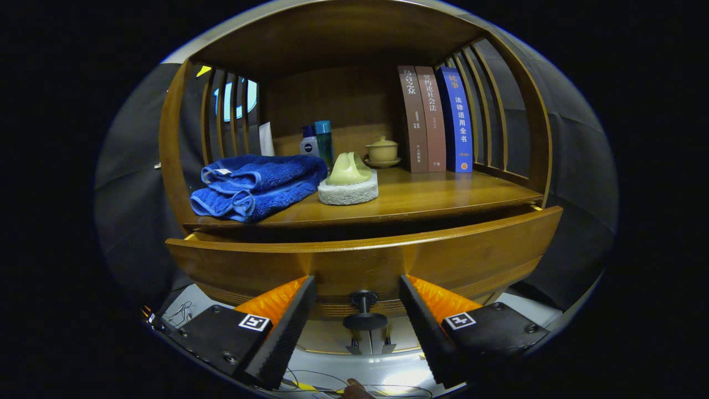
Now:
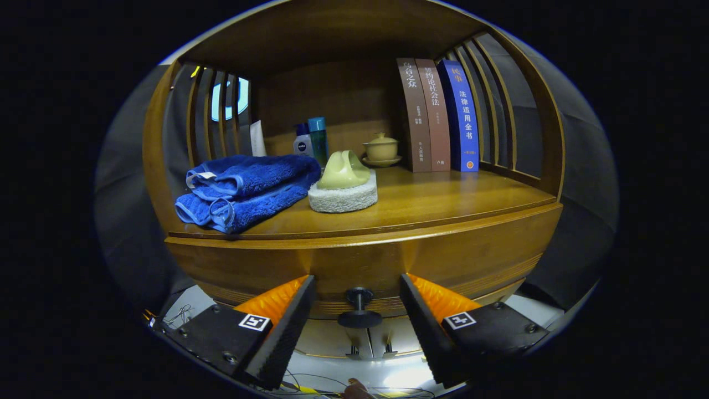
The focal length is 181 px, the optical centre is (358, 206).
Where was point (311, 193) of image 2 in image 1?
[321, 188]
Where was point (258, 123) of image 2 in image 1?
[267, 124]
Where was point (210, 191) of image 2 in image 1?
[227, 186]
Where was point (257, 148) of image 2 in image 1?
[266, 148]
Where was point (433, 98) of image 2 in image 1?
[430, 104]
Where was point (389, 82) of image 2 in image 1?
[390, 88]
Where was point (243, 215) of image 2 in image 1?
[261, 206]
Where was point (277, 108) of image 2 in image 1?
[284, 111]
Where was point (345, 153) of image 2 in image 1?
[351, 154]
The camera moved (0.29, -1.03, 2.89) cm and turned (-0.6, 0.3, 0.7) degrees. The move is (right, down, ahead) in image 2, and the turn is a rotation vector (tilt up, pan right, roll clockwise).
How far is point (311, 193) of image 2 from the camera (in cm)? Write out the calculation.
Match in image 1: (321, 188)
Lens distortion: small
Corrected for the turn = (321, 188) rotated by (0.6, -0.3, -0.7) degrees = (320, 187)
Shift in x = 320 - 311 = 9 px, too small to triangulate
Depth by eye ≈ 17.7 cm
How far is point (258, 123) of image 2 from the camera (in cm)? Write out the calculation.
Match in image 1: (267, 124)
Lens distortion: too large to triangulate
Depth by eye ≈ 32.4 cm
